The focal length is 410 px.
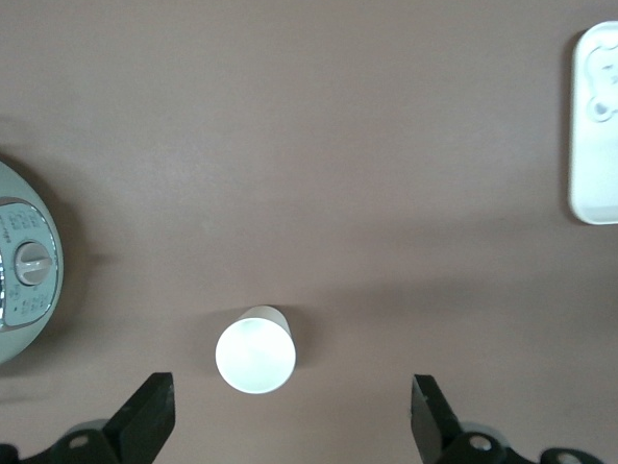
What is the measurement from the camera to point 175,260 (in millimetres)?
463

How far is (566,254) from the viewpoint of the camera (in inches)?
18.53

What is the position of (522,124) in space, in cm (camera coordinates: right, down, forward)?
(24.4, -12.2, 45.6)

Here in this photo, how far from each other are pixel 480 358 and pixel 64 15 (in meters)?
0.61

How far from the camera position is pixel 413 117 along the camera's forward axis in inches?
17.85

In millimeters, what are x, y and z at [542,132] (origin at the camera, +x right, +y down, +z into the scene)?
(268, -114, 458)

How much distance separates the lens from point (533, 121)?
45.6 centimetres

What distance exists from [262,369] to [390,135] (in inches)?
11.25

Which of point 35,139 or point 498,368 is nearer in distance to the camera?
point 35,139

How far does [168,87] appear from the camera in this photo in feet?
1.46

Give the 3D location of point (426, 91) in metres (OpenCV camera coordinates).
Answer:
(0.132, -0.157, 0.451)

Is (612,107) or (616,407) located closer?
(612,107)

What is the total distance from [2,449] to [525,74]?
1.736 feet

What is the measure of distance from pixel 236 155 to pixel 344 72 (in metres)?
0.15

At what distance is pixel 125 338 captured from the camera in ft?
1.54

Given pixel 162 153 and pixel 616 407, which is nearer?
pixel 162 153

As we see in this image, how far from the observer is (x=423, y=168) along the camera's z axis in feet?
1.50

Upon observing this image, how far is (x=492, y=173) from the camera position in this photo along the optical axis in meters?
0.46

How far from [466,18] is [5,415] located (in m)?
0.70

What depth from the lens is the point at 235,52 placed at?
444mm

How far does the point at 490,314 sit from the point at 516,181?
159 mm
